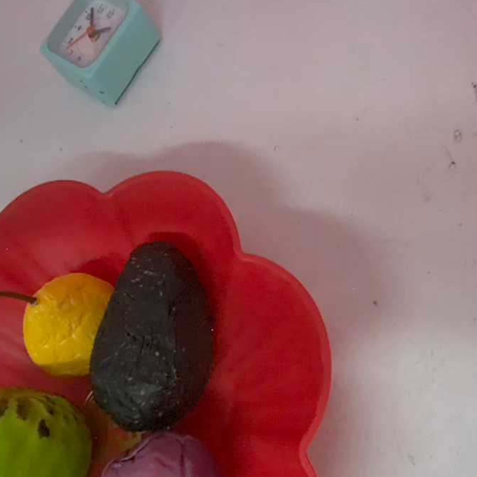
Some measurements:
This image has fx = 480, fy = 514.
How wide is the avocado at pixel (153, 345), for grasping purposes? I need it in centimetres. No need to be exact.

6 cm

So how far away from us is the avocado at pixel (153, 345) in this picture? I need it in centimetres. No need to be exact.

22 cm

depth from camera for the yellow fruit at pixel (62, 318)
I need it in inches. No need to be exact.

9 in

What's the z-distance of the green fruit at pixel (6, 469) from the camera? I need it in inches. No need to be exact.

8 in

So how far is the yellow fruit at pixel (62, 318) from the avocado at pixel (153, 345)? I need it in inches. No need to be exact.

2 in

